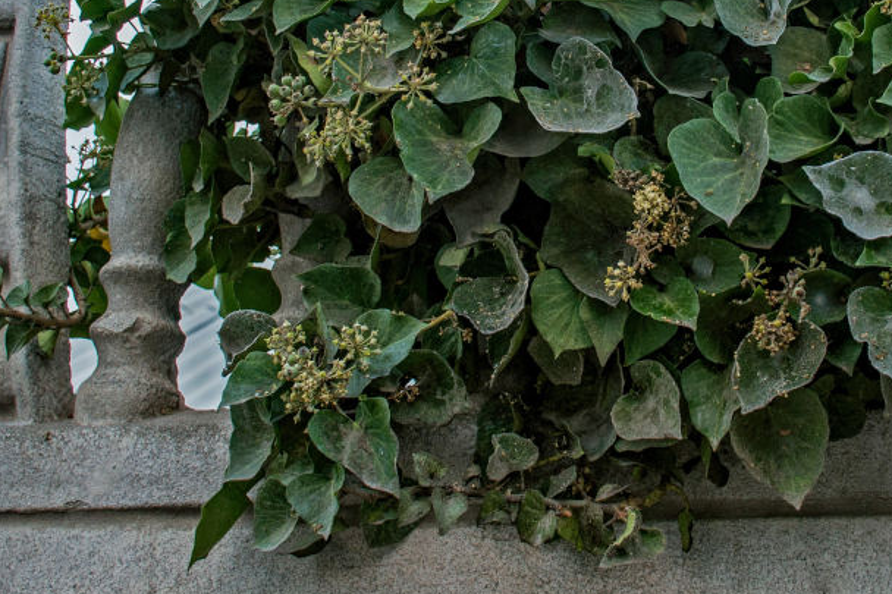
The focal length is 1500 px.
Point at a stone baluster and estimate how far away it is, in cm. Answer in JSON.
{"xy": [141, 266], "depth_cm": 141.6}
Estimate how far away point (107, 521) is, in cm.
136.1
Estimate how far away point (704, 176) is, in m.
1.147
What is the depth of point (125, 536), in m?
1.348
